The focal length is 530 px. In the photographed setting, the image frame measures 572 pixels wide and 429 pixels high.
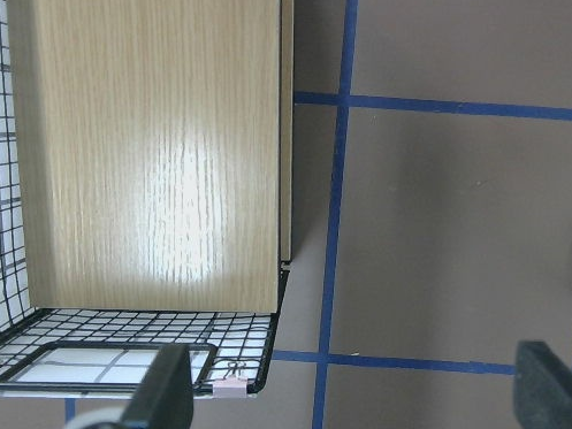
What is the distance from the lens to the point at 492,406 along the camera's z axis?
485mm

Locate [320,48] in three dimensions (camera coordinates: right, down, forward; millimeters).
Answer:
(30, -143, 461)

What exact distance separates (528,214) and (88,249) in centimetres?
37.3

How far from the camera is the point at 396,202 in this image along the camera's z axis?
47.3 centimetres

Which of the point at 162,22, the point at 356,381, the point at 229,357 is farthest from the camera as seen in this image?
the point at 356,381

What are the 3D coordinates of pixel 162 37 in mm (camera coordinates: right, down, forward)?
(-88, -128, 390)

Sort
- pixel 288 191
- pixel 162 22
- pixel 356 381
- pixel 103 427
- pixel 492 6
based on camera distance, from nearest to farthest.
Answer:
pixel 103 427 < pixel 162 22 < pixel 288 191 < pixel 492 6 < pixel 356 381

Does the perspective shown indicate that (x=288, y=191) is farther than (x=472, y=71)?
No

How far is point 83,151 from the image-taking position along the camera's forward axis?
40.5cm

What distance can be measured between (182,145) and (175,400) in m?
0.291

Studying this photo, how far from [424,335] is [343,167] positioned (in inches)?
6.75

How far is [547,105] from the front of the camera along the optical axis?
0.458m

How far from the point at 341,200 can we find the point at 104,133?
7.98 inches

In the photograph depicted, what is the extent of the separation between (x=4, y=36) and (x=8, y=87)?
0.039 metres

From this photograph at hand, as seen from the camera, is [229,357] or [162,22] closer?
[229,357]

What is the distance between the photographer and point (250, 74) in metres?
0.396

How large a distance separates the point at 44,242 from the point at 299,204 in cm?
20.8

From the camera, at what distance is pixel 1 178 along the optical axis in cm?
43.2

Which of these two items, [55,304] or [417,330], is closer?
[55,304]

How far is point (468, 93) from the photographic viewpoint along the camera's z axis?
1.512 ft

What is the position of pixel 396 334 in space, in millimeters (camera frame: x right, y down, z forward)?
(102, 110, 484)

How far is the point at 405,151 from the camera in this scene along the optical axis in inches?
18.43

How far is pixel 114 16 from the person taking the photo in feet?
1.281
